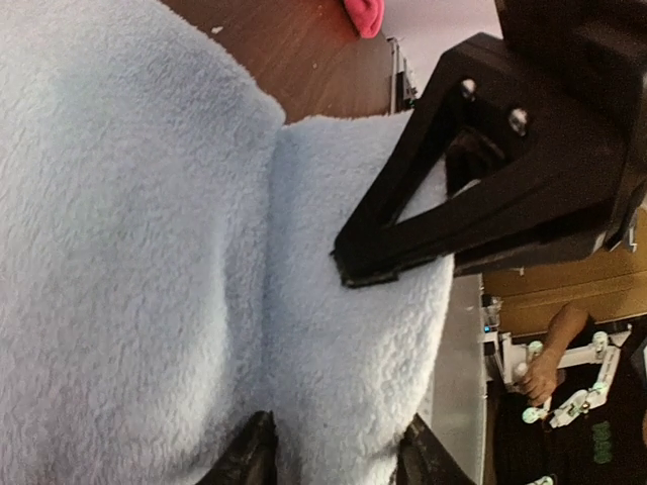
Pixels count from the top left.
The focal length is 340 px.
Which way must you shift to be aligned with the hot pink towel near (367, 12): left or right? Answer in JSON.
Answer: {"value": "right"}
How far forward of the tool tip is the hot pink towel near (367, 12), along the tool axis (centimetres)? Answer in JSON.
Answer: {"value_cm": 32.3}
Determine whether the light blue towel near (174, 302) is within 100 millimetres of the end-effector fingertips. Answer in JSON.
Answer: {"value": true}
